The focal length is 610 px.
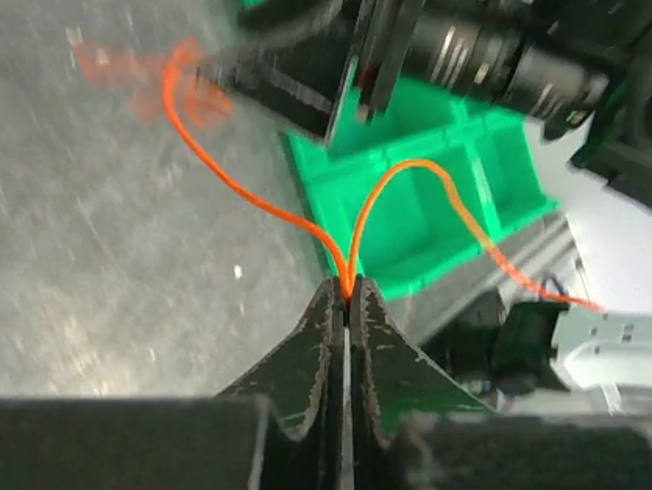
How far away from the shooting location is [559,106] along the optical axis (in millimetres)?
306

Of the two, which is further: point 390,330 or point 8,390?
point 8,390

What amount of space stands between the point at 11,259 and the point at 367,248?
1.057 feet

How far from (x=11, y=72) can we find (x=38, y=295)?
0.158m

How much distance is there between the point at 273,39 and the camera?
29.5cm

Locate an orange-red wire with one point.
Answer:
[256, 200]

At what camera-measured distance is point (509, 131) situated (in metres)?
0.750

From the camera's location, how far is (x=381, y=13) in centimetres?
26.0

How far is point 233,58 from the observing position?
1.011 ft

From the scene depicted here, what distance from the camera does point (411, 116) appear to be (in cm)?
65.0

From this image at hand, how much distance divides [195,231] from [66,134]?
0.401 feet

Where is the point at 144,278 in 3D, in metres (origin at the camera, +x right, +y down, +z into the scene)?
(-0.139, 0.025, 0.478)

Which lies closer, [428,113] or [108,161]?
[108,161]

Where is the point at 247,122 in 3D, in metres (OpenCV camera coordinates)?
(-0.070, -0.110, 0.548)

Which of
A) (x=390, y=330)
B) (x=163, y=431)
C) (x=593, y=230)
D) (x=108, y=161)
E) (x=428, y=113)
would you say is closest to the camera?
(x=163, y=431)

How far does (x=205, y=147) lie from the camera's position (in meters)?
0.520

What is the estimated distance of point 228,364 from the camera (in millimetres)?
515

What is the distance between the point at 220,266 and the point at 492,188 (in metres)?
0.390
